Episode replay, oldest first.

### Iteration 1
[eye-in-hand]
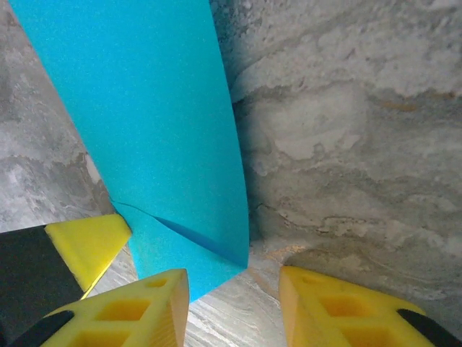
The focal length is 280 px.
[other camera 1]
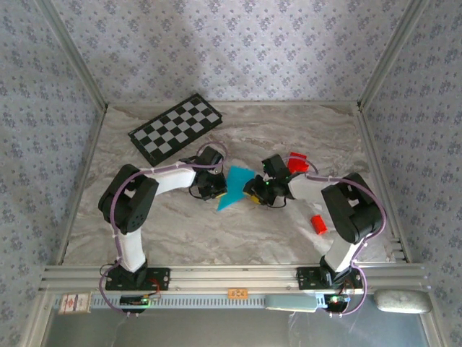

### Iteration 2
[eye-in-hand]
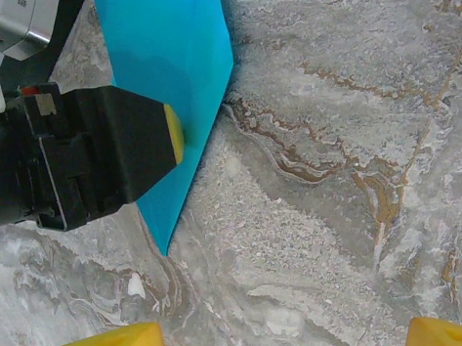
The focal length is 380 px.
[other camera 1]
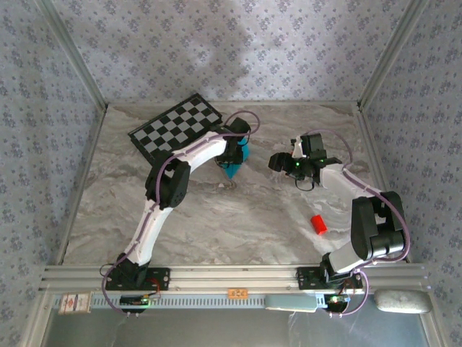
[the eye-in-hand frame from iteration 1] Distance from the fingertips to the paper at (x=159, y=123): 6.0cm.
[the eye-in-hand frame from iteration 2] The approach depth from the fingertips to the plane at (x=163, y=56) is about 19.0cm.
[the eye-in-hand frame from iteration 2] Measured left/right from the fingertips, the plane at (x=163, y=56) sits 7.6cm to the left.
